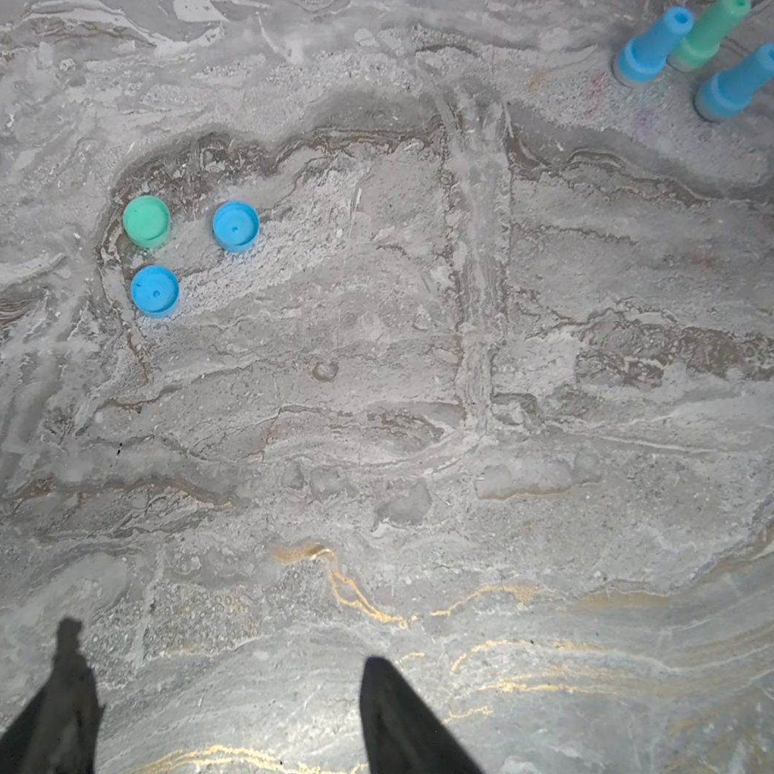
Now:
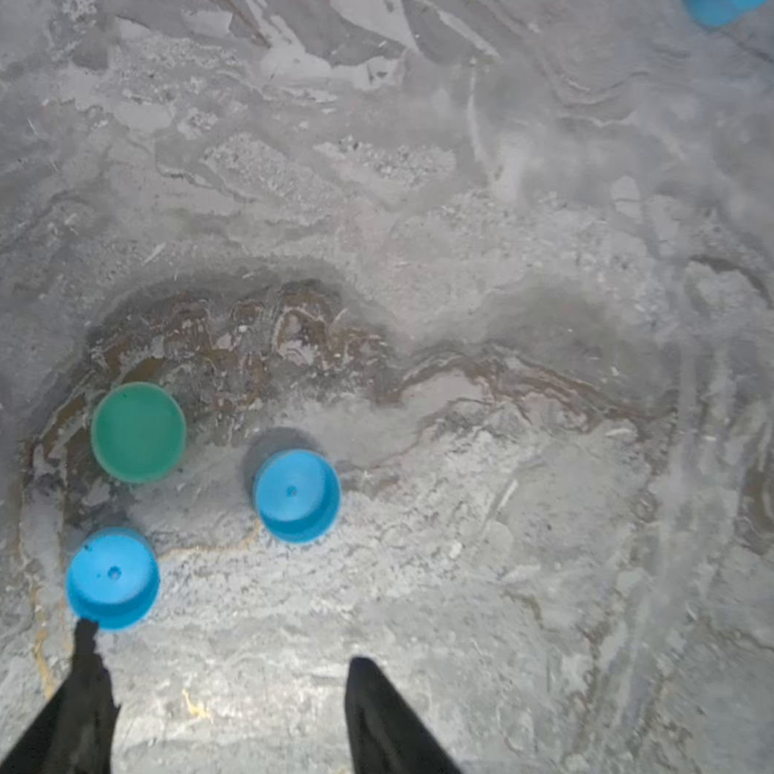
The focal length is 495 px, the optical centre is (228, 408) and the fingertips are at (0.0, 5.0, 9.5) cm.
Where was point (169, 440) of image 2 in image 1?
[161, 220]
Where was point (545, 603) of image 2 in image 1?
[406, 245]
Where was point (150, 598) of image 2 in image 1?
[177, 300]
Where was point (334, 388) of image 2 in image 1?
[240, 176]
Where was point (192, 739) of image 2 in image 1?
[225, 369]
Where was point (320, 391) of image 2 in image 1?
[233, 180]
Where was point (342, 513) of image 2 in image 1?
[267, 233]
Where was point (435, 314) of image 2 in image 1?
[281, 126]
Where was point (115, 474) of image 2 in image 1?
[141, 246]
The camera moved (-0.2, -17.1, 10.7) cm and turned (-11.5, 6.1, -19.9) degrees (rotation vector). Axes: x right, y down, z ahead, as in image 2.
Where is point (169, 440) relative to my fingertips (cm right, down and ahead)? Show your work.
In image 1: (161, 220)
Lens distortion: small, but non-square pixels can throw off triangulation
Depth ≈ 14.4 cm
Right of the camera = (x − centre x) × depth ÷ focal length = (169 − 228) × 14.4 ÷ 495 = -1.7 cm
Down from the camera = (y − centre y) × depth ÷ focal length = (440 − 408) × 14.4 ÷ 495 = 0.9 cm
From the fingertips = (right, down, depth) − fingertips = (-1.7, 0.9, 14.4) − (0.0, 5.0, 9.5) = (-1.7, -4.1, 4.9) cm
Between the fingers? no
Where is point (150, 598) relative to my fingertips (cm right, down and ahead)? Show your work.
In image 1: (177, 300)
Lens distortion: small
With the camera's turn undone = (177, 300) rotated by (11.5, -6.1, 19.9) degrees = (180, 168)
Parallax in y = 168 − 598 = -430 px
Pixels from centre = 168 − 408 = -240 px
Depth = (focal length × move down − pixels from centre × move ahead) ÷ parallax = (495 × (-17.1) − (-240) × 10.7) ÷ (-430) = (-8464.5 − (-2568)) ÷ (-430) = -5896.5 ÷ (-430) = 13.7 cm
Right of the camera ≈ -2.2 cm
Down from the camera ≈ 4.9 cm
From the fingertips = (right, down, depth) − fingertips = (-2.2, 4.9, 13.7) − (0.0, 5.0, 9.5) = (-2.2, -0.1, 4.2) cm
Between the fingers? no
